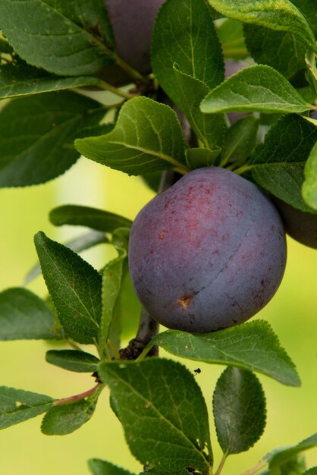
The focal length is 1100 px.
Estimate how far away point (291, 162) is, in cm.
34.6
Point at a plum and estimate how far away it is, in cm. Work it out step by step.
Position in the image: (206, 252)
Opposite edges: (161, 323), (252, 184)
Size in the image = sqrt((252 - 161)**2 + (323 - 184)**2) = 166 px
Actual size ~ 5.1 cm
Distance = focal length * actual size / size in the image = 1100 * 5.1 / 166 = 33.8 cm
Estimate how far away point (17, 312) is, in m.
0.436
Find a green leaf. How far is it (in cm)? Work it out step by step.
Position in the image: (235, 349)
Opposite edges: (155, 337), (291, 361)
Size in the image = sqrt((291 - 155)**2 + (361 - 337)**2) = 138 px
Actual size ~ 4.0 cm
Distance = focal length * actual size / size in the image = 1100 * 4.0 / 138 = 31.9 cm
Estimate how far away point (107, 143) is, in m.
0.327
